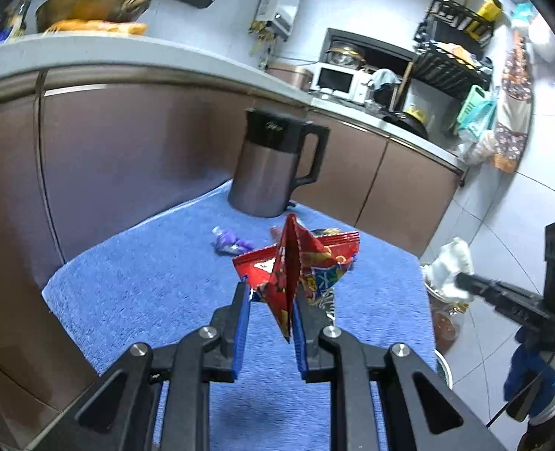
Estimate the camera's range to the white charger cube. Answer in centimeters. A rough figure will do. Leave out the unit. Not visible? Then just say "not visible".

not visible

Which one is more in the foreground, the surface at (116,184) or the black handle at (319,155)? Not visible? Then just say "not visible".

surface at (116,184)

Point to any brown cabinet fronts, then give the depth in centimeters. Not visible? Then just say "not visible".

(131,156), 33 centimeters

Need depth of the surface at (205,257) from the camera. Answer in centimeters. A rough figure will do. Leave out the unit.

38

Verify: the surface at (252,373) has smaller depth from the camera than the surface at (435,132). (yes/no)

Yes.

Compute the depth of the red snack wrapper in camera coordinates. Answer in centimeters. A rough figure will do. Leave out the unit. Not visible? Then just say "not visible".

10

